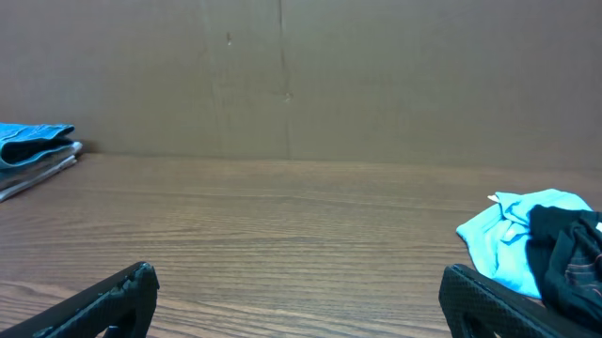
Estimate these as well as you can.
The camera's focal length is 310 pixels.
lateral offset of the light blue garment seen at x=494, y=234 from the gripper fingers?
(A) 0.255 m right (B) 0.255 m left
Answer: (A) 0.255 m right
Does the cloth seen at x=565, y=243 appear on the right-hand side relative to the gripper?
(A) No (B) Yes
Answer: (B) Yes
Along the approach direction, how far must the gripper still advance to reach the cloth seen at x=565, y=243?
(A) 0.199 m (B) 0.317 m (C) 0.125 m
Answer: (A) 0.199 m
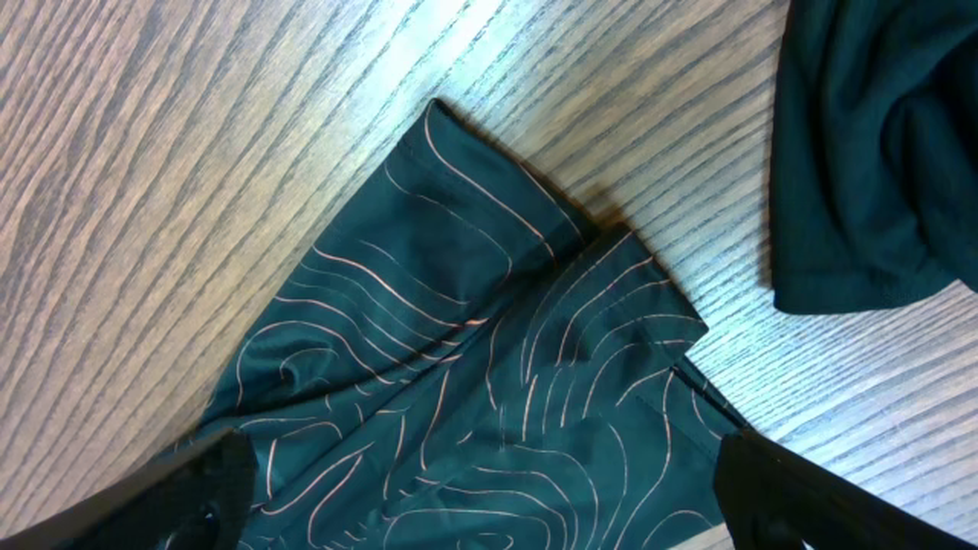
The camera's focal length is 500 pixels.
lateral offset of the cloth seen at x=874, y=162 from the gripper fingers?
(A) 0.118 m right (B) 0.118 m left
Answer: (A) 0.118 m right
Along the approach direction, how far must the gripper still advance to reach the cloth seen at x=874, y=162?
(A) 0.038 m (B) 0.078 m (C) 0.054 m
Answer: (B) 0.078 m
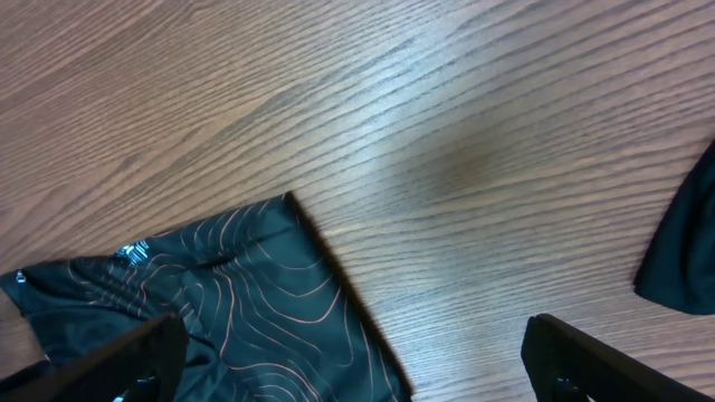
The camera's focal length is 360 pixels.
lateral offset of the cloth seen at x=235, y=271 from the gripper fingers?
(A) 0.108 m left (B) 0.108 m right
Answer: (A) 0.108 m left
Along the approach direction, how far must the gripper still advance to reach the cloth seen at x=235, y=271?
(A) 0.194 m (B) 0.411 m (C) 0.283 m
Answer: (A) 0.194 m
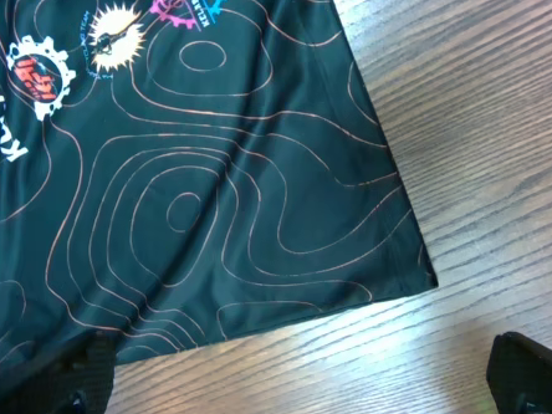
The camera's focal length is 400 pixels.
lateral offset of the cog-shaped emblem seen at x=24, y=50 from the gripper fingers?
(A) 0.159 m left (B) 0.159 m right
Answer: (A) 0.159 m left
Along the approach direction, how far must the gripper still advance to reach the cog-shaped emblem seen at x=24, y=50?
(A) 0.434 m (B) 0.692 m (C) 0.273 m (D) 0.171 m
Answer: (D) 0.171 m
